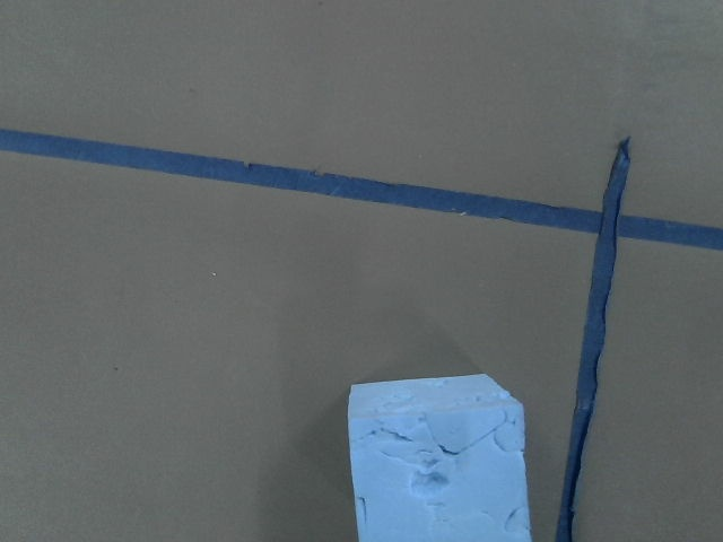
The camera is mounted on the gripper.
distance from camera to the spot at (202, 299)? 9.6 inches
camera to the spot at (694, 267) distance pls 9.5 inches
How far is the spot at (688, 383) located from the spot at (355, 200)? 6.9 inches
